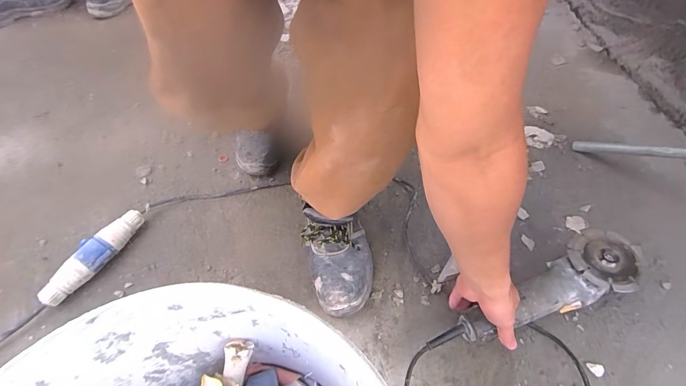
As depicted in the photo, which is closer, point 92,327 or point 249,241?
point 92,327

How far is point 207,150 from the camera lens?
2.688 feet

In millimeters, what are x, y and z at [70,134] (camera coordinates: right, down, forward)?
(-665, -143, 857)

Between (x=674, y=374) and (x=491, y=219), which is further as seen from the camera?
(x=674, y=374)

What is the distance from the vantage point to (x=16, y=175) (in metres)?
0.762

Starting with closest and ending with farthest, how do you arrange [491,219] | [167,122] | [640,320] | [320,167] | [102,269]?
[491,219] < [320,167] < [640,320] < [102,269] < [167,122]

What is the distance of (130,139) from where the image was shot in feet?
2.760

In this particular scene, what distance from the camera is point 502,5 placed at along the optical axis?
0.624 ft

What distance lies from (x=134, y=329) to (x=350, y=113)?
260mm

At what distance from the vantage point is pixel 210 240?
678mm

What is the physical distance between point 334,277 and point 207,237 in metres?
0.281

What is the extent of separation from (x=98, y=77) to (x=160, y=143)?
35.3 cm

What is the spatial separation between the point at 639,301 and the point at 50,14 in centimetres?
177.2

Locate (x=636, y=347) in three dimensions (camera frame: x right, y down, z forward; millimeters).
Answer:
(441, 232, 529)

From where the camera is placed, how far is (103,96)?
3.053 feet

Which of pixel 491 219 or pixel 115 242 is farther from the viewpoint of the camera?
pixel 115 242

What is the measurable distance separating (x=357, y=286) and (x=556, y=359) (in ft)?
1.027

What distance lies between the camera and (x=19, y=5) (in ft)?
3.735

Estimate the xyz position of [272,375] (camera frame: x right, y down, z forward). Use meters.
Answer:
(-0.075, 0.194, 0.373)

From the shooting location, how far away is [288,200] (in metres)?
0.724

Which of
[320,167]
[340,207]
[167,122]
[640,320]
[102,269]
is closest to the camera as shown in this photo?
[320,167]

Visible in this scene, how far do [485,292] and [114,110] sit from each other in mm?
956

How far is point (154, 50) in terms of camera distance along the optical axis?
41.0 cm
